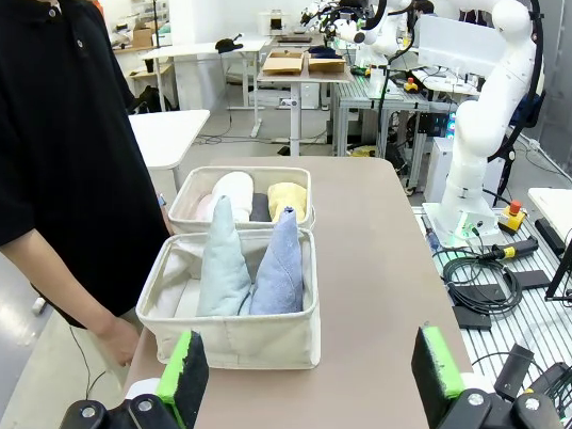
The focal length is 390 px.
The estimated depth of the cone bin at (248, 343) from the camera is 2 feet.
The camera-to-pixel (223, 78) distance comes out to 15 feet.
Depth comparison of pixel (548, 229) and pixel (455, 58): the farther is pixel (455, 58).
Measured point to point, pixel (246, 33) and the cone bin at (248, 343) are 14 feet apart.
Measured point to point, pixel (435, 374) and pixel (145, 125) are 5 feet apart.
